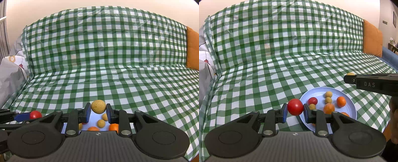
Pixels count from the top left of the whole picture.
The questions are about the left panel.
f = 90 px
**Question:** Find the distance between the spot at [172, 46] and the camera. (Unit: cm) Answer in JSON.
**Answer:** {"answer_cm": 55.6}

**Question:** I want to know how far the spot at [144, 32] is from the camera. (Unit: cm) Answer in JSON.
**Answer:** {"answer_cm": 52.8}

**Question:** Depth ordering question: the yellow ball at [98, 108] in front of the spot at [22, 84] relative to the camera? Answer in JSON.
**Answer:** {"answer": true}

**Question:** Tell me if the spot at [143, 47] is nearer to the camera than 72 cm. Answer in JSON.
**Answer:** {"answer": true}

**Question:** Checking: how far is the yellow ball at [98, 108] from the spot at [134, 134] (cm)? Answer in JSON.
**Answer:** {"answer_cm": 8.8}

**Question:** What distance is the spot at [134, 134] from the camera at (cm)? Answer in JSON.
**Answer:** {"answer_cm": 5.2}

